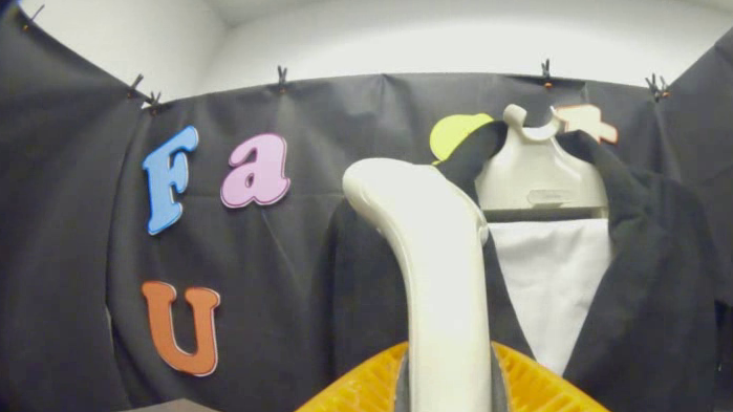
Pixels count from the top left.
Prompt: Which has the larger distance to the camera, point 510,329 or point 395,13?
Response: Between point 510,329 and point 395,13, the greater distance from the camera belongs to point 395,13.

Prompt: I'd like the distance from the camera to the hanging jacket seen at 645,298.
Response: The hanging jacket seen at 645,298 is at a depth of 20.7 centimetres.

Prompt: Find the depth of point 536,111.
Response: In camera coordinates, point 536,111 has a depth of 79.4 centimetres.

